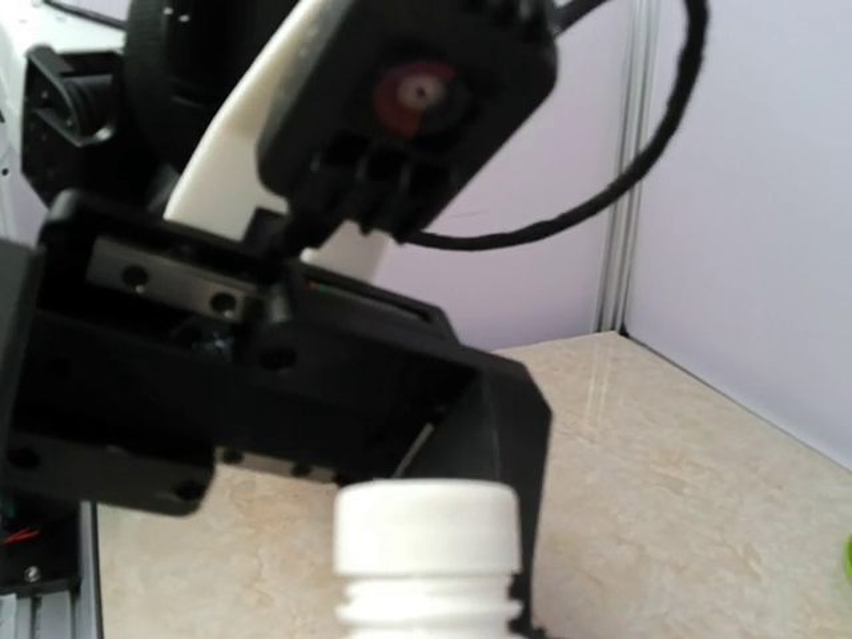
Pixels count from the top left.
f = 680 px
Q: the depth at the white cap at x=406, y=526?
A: 81 mm or so.
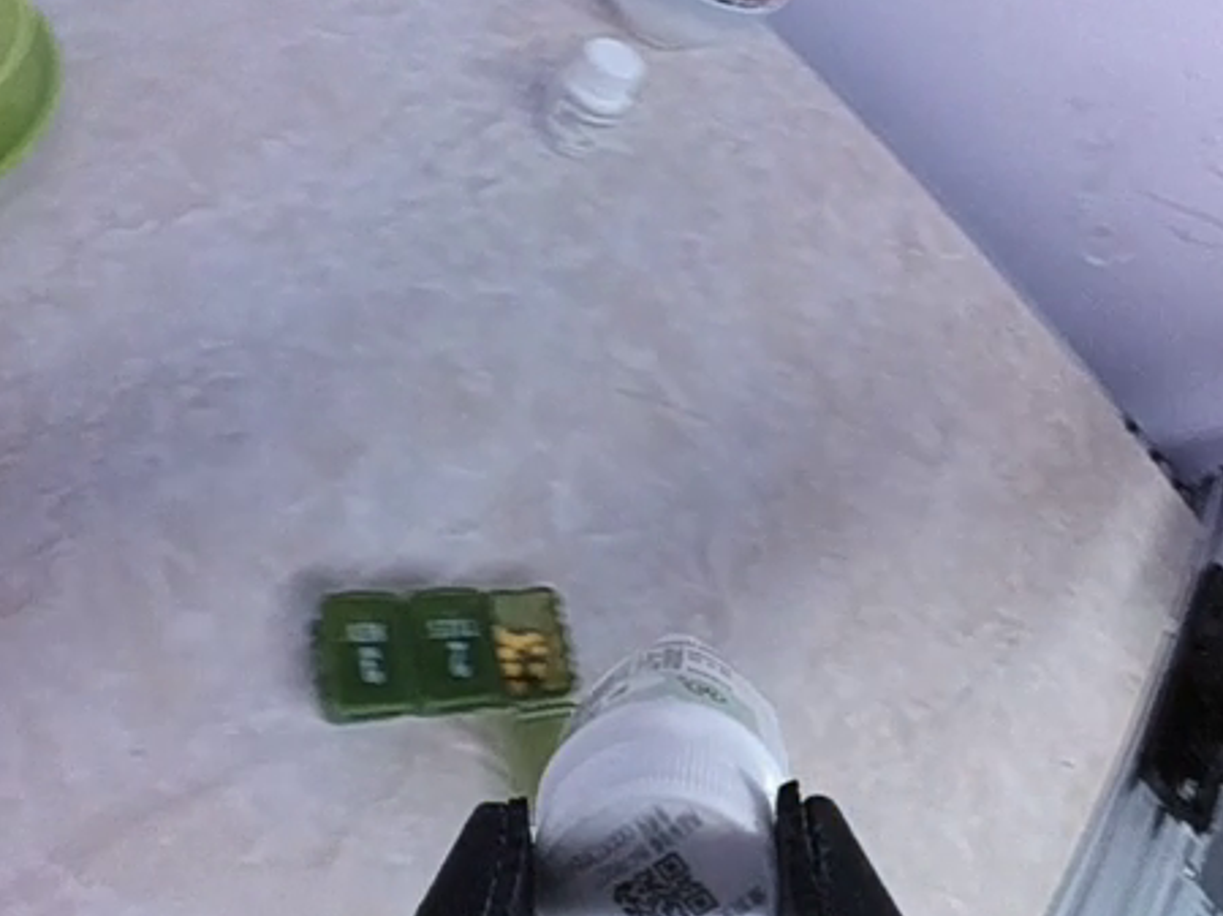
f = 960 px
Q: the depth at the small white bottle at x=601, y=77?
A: 451 mm or so.
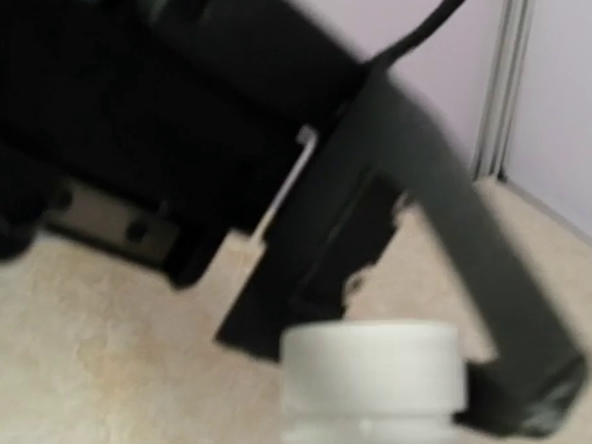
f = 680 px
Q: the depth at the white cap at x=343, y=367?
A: 80 mm or so.
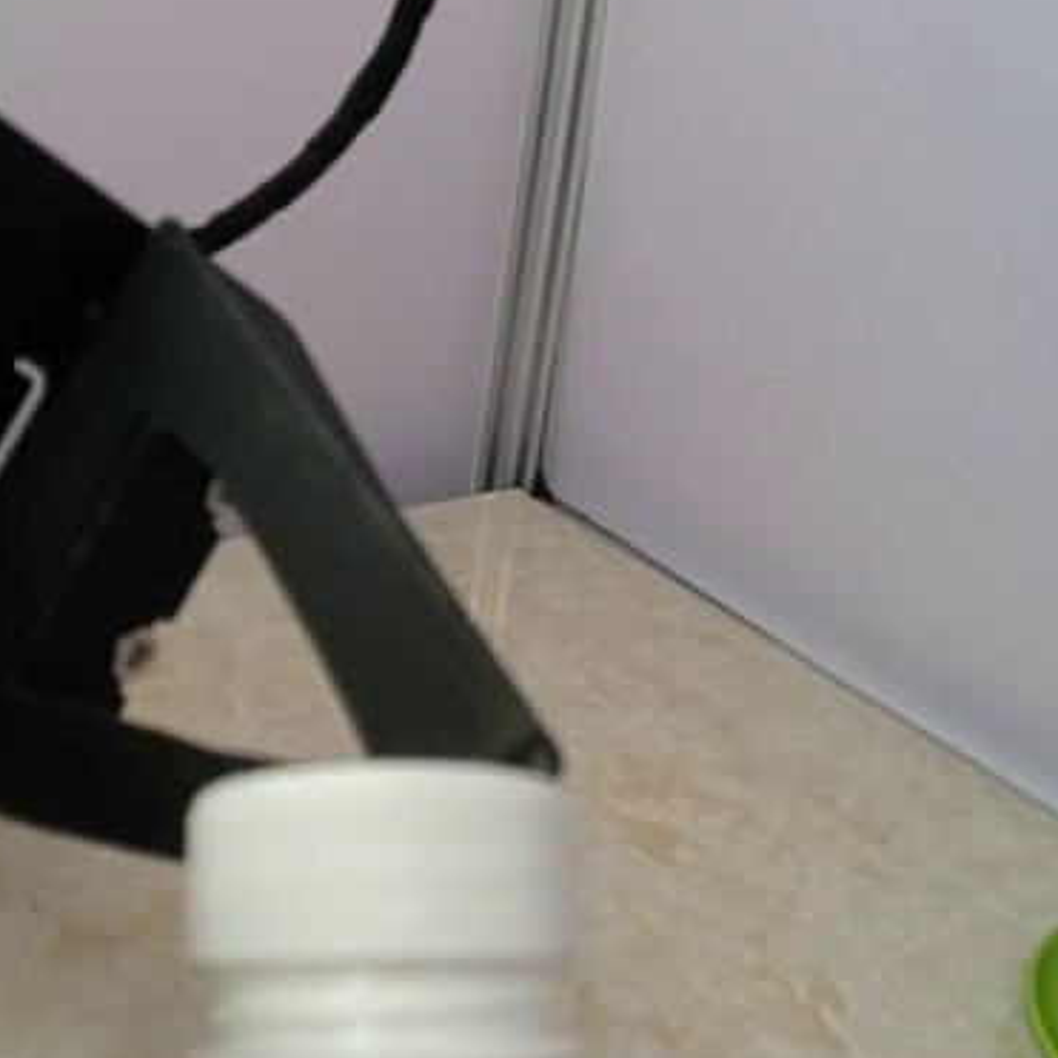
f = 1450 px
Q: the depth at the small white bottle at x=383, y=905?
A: 80 mm or so.
